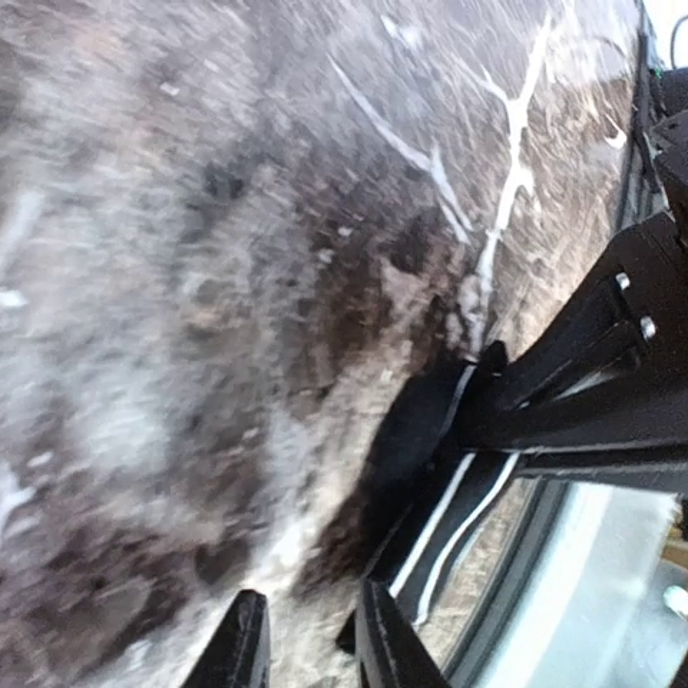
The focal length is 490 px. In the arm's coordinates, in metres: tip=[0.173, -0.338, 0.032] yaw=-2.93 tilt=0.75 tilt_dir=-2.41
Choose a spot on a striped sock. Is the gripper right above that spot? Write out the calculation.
Striped sock: pixel (446, 495)
Where the gripper would land: (252, 562)
Offset right in the picture ~ 0.046 m
Offset up in the picture ~ 0.011 m
Picture right, in the arm's axes = (cos(yaw), sin(yaw)) = (cos(-2.93), sin(-2.93)) = (-0.978, -0.210)
Picture up, in the arm's axes = (-sin(yaw), cos(yaw)) = (0.210, -0.978)
Move = offset right * picture right + offset up * picture up = 0.046 * (-0.978, -0.210) + 0.011 * (0.210, -0.978) = (-0.043, -0.020) m
Target = tip + move = (0.173, -0.338) + (-0.043, -0.020) = (0.130, -0.358) m
Length of the move = sqrt((-0.043)**2 + (-0.020)**2) = 0.047 m
Lined up (within 0.02 m)? 0.047 >= 0.02, so no
